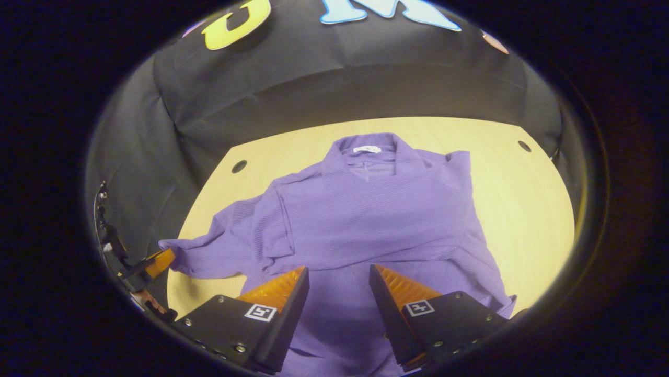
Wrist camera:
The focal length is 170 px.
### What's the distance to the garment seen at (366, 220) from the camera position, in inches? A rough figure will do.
Its depth is about 9 inches.

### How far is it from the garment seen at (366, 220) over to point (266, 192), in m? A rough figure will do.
0.21 metres

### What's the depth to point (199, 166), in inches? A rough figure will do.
Around 26 inches.

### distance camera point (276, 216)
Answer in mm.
267 millimetres or so.

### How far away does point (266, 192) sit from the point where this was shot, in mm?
About 318 millimetres.

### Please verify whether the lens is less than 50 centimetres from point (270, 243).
Yes

